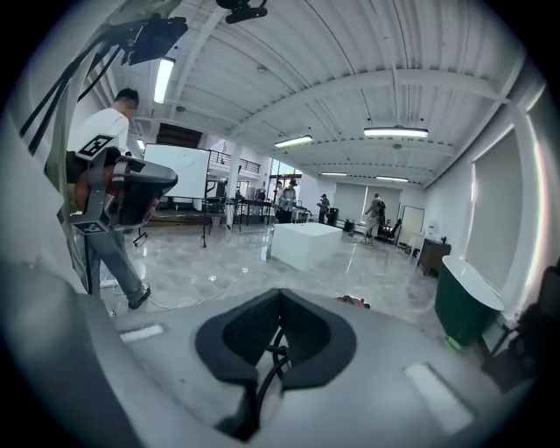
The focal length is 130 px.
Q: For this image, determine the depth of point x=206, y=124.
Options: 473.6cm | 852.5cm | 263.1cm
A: 263.1cm
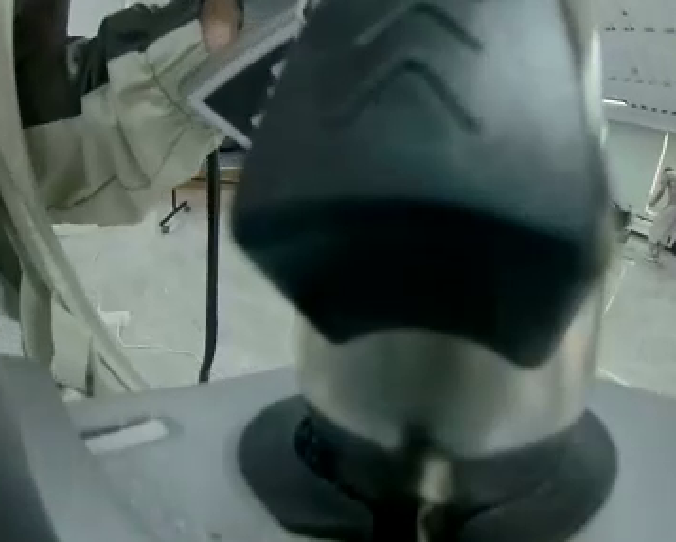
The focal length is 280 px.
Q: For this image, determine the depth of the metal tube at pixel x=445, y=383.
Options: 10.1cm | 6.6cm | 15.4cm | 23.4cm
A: 10.1cm
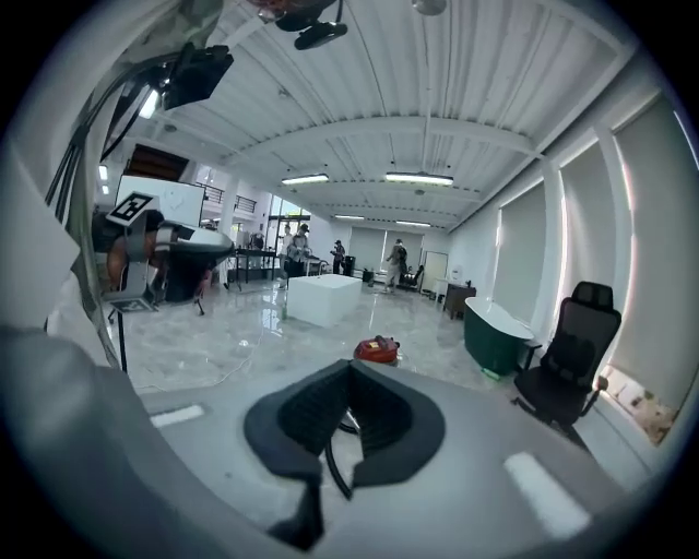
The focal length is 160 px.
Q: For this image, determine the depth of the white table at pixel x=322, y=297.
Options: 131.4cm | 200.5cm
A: 200.5cm
